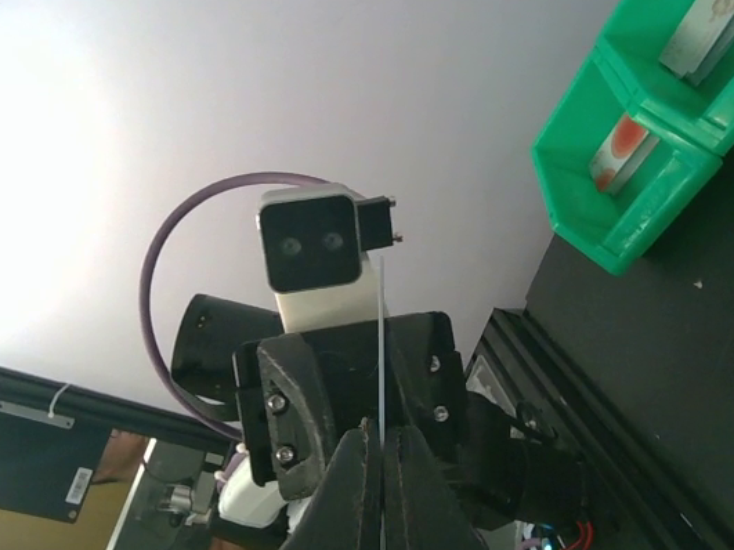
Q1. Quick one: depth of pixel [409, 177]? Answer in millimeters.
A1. 666 millimeters

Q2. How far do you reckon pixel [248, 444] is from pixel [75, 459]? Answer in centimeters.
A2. 75.0 centimeters

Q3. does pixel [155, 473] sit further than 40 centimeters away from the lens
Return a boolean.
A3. true

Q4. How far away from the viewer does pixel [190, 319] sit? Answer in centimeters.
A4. 30.4 centimeters

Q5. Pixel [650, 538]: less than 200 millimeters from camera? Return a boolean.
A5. false

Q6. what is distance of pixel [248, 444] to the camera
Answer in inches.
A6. 9.5 inches

